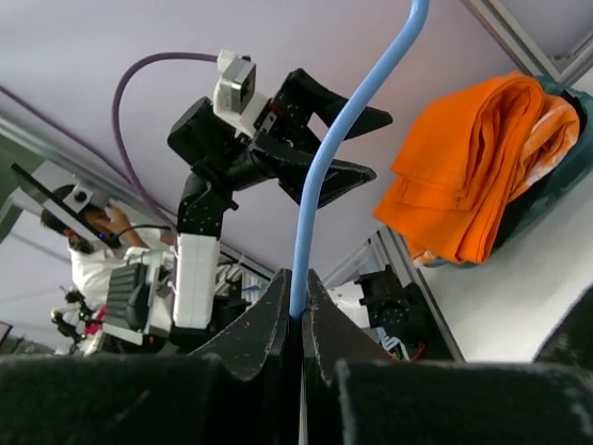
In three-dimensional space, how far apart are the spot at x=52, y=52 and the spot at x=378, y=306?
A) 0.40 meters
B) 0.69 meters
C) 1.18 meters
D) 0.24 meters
B
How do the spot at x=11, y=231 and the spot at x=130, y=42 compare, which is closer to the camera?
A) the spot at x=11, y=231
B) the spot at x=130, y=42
B
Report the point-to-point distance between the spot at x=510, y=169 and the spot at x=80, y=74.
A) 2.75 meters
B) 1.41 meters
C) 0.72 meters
C
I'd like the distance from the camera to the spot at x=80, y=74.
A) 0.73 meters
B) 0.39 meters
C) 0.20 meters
A
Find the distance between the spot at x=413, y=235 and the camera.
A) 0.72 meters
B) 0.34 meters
A
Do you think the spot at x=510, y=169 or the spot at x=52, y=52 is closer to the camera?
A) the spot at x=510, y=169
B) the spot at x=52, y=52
A
